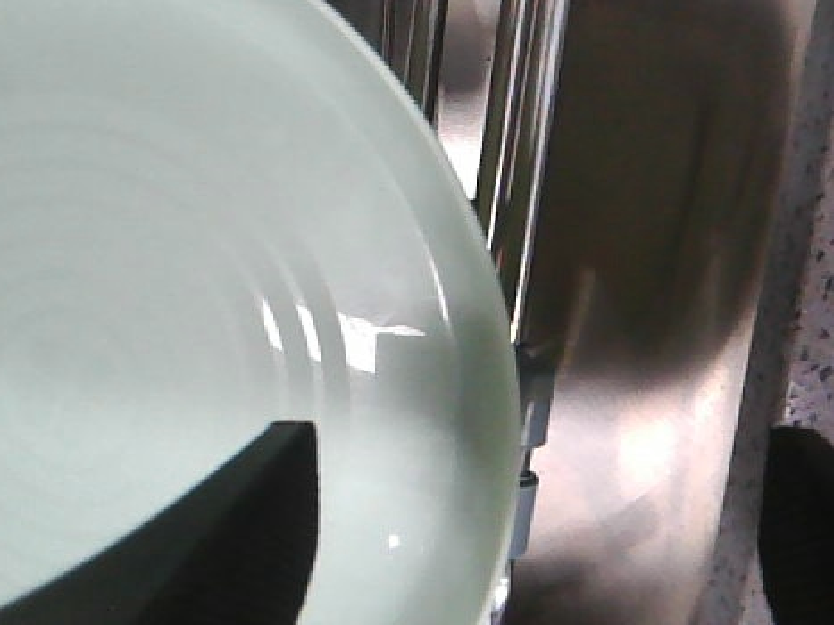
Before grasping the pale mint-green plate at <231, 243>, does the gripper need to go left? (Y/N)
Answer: Y.
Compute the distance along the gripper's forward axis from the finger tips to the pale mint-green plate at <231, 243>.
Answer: About 0.06 meters along the axis.
